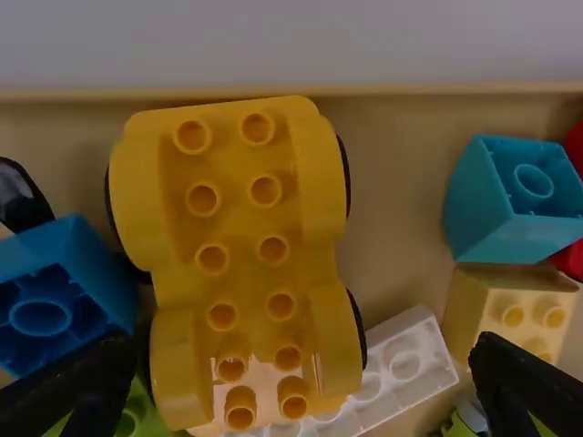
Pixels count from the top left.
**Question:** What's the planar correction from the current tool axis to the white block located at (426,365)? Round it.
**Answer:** Right: 5 cm and down: 3 cm.

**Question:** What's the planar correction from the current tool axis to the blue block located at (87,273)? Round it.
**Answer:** Left: 5 cm and up: 2 cm.

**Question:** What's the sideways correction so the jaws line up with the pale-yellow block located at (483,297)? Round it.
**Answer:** Right: 6 cm.

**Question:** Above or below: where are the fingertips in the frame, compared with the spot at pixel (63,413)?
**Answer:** Above.

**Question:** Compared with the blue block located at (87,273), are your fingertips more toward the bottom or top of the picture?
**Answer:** Bottom.

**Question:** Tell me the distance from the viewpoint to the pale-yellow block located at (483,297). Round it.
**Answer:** 12 cm.

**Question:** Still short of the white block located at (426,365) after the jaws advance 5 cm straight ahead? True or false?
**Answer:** False.

